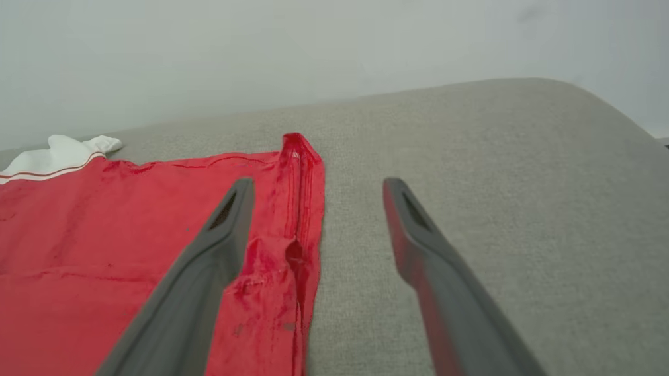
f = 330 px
Locate a pale wall and estimate the distance from the camera (inches). If it isn't there, say "N/A". (x=222, y=14), 20.2 inches
What distance separates the spot at (x=405, y=6) from the camera? It's 20.4 inches away.
Checking: how far is the spot at (x=513, y=128) from my camera right now? 13.2 inches or so.
